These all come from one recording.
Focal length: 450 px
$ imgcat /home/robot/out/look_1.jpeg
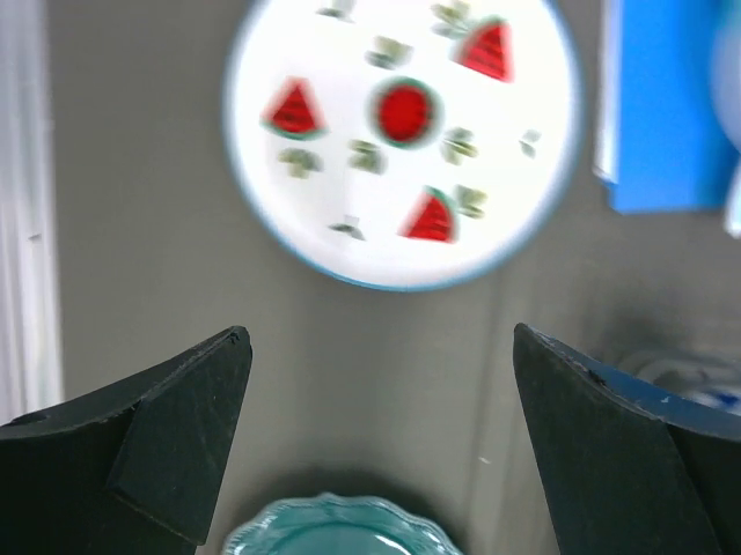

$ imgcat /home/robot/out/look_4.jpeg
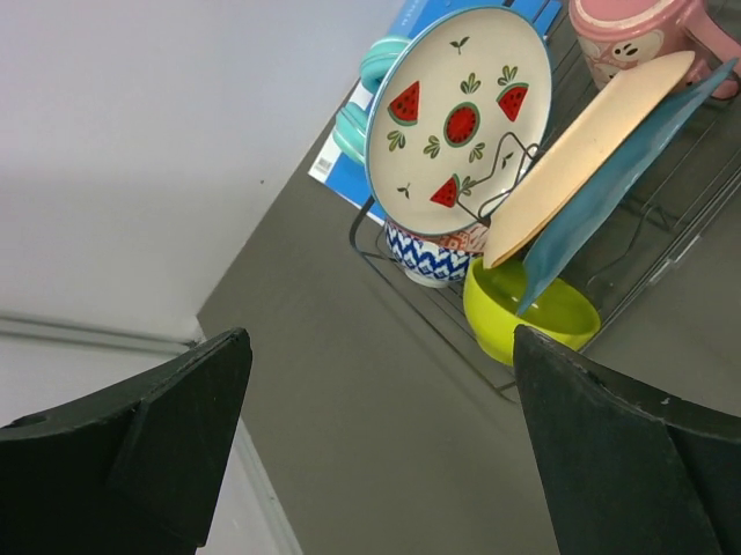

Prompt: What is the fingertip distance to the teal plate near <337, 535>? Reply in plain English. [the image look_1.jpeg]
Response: Distance from the claw tips to the teal plate near <337, 535> is estimated at 25.8 centimetres.

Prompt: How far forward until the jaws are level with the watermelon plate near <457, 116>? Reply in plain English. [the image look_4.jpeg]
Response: Along where the gripper points, the separation between its tips and the watermelon plate near <457, 116> is 29.0 centimetres.

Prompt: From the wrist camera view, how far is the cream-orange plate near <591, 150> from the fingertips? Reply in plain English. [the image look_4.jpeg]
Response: Distance from the claw tips to the cream-orange plate near <591, 150> is estimated at 18.7 centimetres.

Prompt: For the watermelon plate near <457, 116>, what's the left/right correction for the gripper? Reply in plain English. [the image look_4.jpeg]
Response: The horizontal offset in the image from the tool tip to the watermelon plate near <457, 116> is 6.9 centimetres to the right.

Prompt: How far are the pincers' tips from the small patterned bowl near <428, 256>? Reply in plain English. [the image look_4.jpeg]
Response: Measured at the fingertips, my distance to the small patterned bowl near <428, 256> is 24.9 centimetres.

